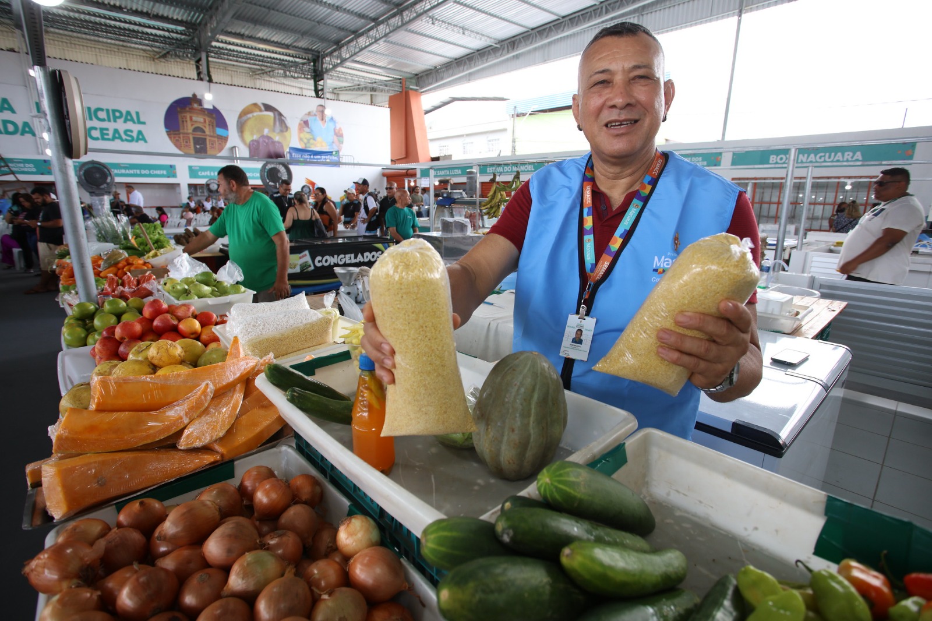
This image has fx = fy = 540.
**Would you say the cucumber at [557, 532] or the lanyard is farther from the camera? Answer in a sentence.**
When the cucumber at [557, 532] and the lanyard are compared by camera distance, the farther is the lanyard.

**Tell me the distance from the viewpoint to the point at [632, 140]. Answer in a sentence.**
The camera's distance to the point at [632, 140] comes out to 37.8 inches.

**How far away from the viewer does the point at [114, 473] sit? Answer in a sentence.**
The estimated depth of the point at [114, 473] from the camera is 36.3 inches.

